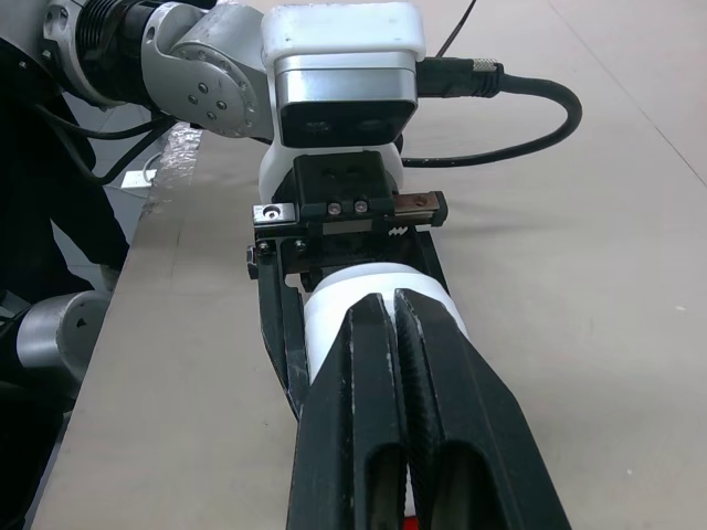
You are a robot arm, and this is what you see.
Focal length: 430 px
**For this image, determine the depth of the spot at pixel column 384, row 322. (Unit: cm)**
7.7 cm

**From the camera, how far is the spot at pixel column 236, row 448 in cm?**
19.9 cm

**The spot at pixel column 417, row 213 from the spot at pixel column 571, row 366, distance in cm?**
12.6 cm

**What's the spatial distance between the spot at pixel column 45, row 52 and the spot at pixel column 236, row 448 in cm?**
23.5 cm

**Tell me the distance from the viewpoint to the spot at pixel column 37, row 84. (Unit: cm)**
24.7 cm

**If I drew a straight line from the spot at pixel column 37, row 84 to the spot at pixel column 384, row 322, how long would it be in cm?**
27.8 cm

**What's nearer the camera in this picture, the spot at pixel column 417, row 213 or the spot at pixel column 639, row 130?**
The spot at pixel column 417, row 213

**What's the range from the camera to the spot at pixel column 45, row 52 in cm?**
23.6 cm

